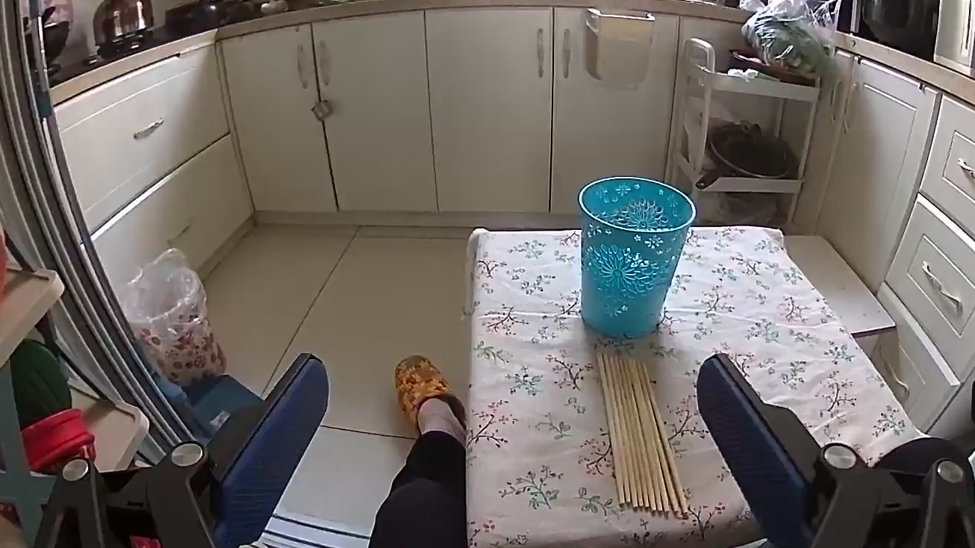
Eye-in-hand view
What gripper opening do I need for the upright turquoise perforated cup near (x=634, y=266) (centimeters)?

It measures about 11.3 cm.

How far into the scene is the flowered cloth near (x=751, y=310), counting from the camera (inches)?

22.3 in or so.

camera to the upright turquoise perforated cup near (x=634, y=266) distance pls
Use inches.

The depth is 18.6 in.

